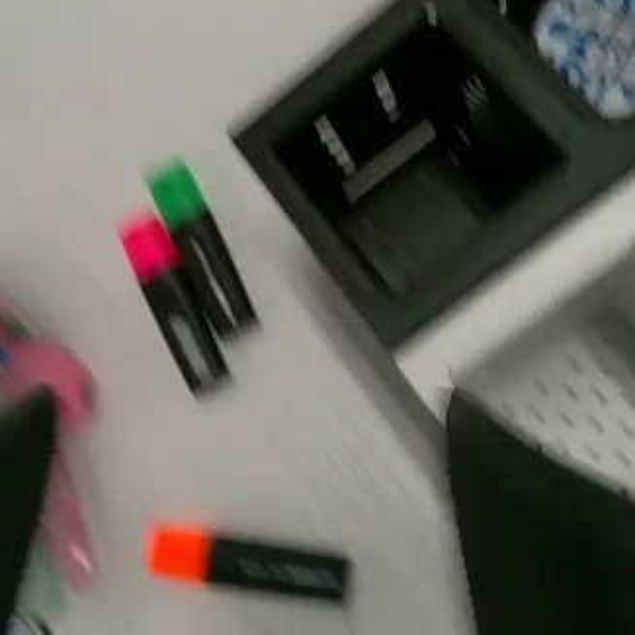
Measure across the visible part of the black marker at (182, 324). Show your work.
Physical size ~ 10.5 cm
Endpoints: (137, 217), (209, 386)
Size in the image = sqrt((209 - 137)**2 + (386 - 217)**2) = 184 px
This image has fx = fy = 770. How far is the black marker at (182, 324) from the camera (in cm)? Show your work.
Distance from the camera = focal length * physical size / size in the image = 770 * 10.5 / 184 = 43.9 cm
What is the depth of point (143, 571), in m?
0.411
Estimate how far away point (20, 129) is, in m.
0.490
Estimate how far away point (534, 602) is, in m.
0.091
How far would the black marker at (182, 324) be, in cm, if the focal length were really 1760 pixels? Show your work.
Distance from the camera = focal length * physical size / size in the image = 1760 * 10.5 / 184 = 100.4 cm
